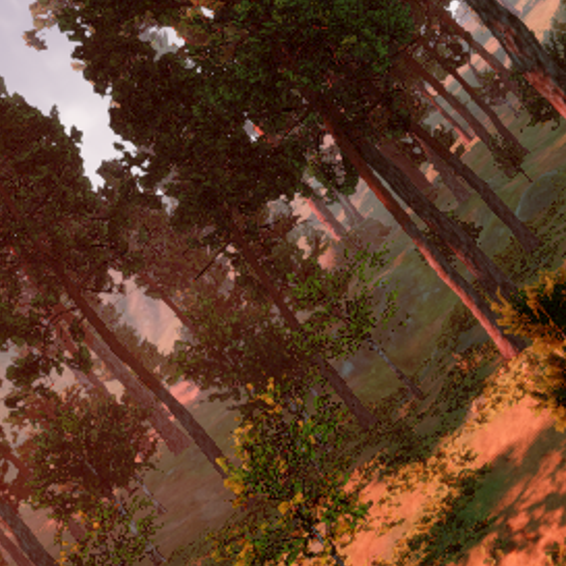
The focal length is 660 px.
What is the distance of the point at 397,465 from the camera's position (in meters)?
24.6

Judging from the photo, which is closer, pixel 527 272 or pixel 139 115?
pixel 527 272

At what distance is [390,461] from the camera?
25531 mm

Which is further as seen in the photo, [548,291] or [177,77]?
[177,77]

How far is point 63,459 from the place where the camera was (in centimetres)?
3432

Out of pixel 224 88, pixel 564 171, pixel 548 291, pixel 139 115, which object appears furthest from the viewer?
pixel 564 171

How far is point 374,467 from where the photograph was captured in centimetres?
2623

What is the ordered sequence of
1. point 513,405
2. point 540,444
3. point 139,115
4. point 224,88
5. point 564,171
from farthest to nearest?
point 564,171 > point 139,115 > point 224,88 > point 513,405 > point 540,444

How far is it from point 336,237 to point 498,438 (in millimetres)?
51386

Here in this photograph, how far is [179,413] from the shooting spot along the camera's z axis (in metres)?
34.4

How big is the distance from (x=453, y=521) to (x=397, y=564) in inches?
79.1

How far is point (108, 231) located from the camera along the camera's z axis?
34.7 m

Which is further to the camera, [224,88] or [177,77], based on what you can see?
[177,77]

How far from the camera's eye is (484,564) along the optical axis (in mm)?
16750

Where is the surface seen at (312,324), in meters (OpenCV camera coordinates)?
(1.37, 1.76, 30.49)

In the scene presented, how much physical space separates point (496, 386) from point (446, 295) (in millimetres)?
20580

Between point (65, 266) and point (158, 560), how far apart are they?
17.1 metres

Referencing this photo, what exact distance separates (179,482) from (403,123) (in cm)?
3013

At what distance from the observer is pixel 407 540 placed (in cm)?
1964

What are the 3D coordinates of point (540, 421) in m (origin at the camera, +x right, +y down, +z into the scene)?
(7.37, 3.89, 19.16)

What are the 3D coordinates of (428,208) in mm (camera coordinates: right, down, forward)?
(5852, -3079, 26270)

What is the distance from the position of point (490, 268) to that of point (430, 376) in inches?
284

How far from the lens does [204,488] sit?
4294 cm
